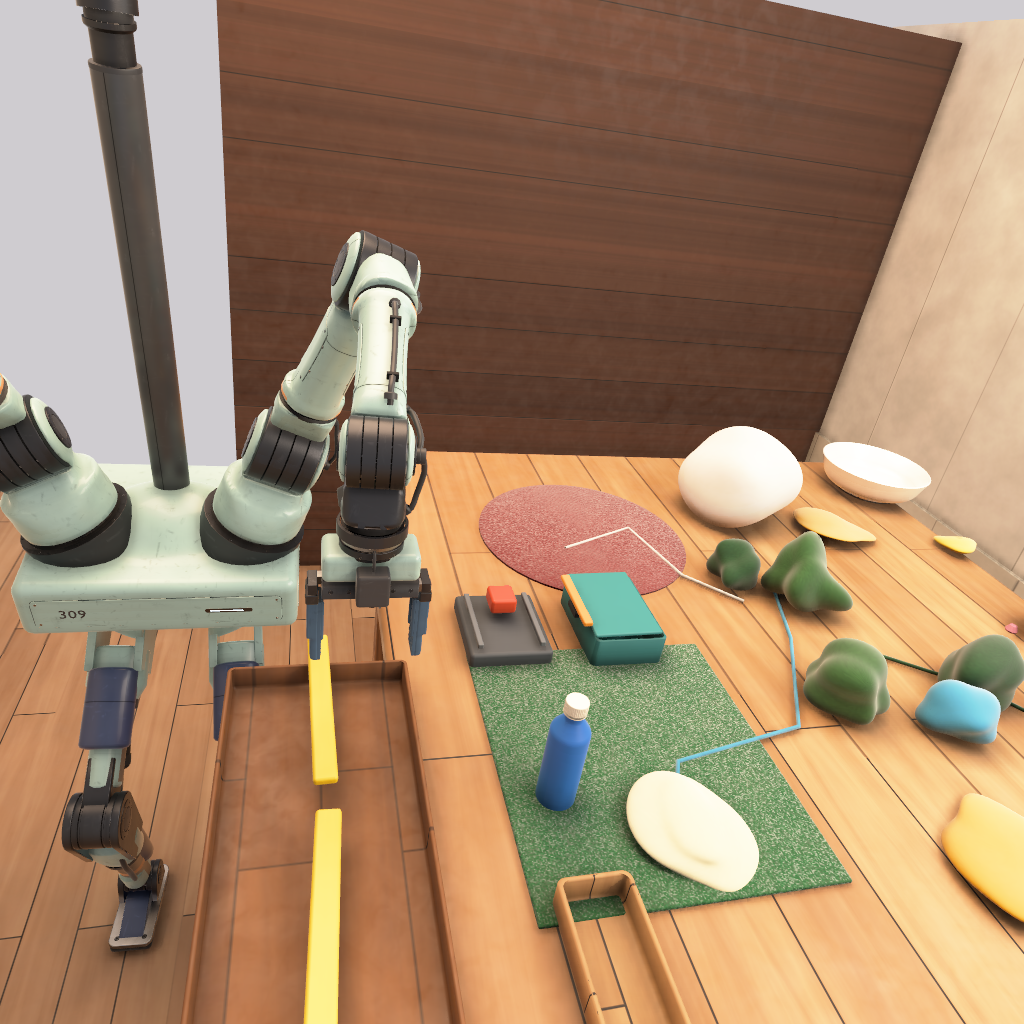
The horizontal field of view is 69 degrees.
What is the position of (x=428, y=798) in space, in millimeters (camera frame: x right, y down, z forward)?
(-89, 305, 793)

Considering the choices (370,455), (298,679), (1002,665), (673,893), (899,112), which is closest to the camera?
(370,455)

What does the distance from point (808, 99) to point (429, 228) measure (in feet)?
3.69

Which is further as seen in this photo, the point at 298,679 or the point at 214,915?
the point at 298,679

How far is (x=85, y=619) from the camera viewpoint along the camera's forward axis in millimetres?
1069

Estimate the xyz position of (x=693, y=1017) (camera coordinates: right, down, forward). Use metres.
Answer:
(0.163, 0.454, 0.669)

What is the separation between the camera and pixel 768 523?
1547 millimetres

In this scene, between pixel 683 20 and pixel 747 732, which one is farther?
pixel 683 20

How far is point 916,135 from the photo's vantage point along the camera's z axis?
2210mm

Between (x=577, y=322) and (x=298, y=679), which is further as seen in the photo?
(x=577, y=322)

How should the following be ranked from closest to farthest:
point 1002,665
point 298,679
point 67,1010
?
point 298,679
point 1002,665
point 67,1010

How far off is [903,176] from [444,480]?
1.80m

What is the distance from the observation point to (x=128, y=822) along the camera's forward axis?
3.800ft

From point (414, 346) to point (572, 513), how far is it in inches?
38.10

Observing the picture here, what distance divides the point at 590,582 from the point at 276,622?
48.9 centimetres

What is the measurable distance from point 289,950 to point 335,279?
0.69 meters

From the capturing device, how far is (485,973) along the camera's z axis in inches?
26.66

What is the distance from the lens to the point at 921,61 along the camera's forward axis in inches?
82.85

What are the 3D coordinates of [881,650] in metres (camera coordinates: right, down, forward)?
(0.598, 0.224, 1.206)

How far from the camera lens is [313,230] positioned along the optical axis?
1965 millimetres

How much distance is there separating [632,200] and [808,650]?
4.767 ft

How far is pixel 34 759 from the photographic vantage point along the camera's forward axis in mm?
1681

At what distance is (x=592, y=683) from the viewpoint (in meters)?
1.03
